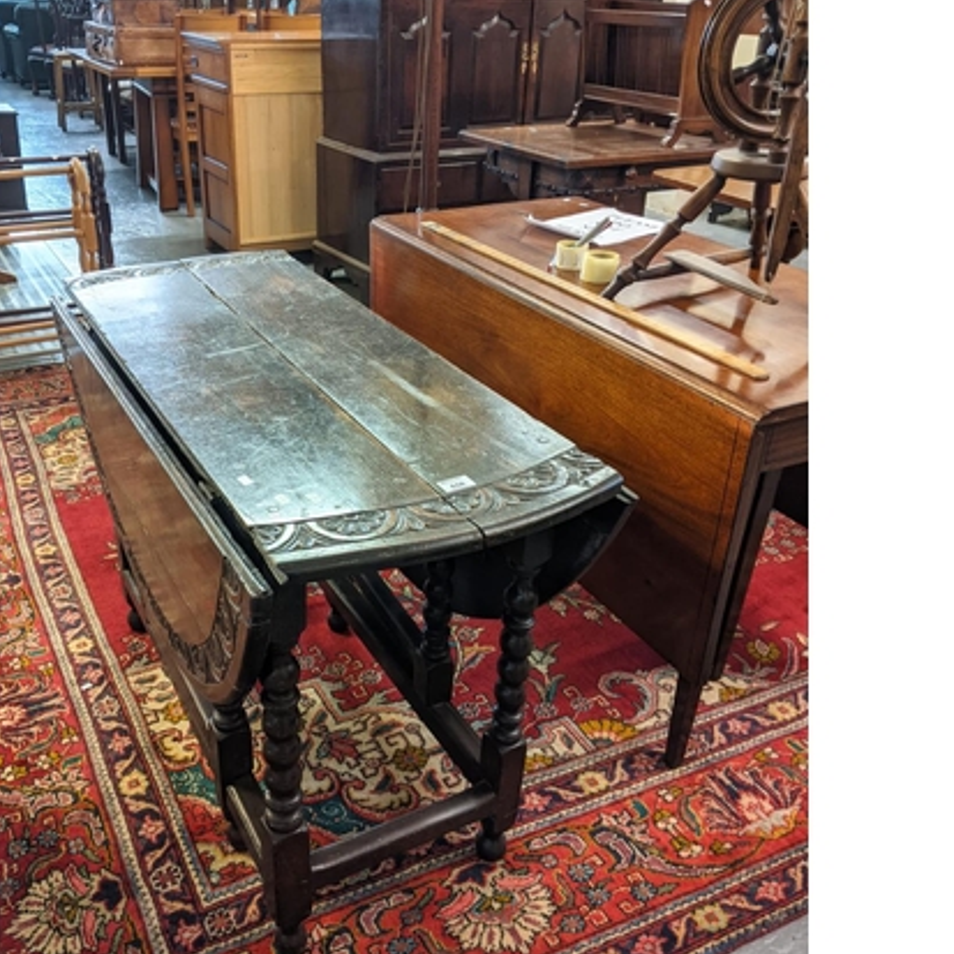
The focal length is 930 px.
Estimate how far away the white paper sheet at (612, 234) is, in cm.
227.0
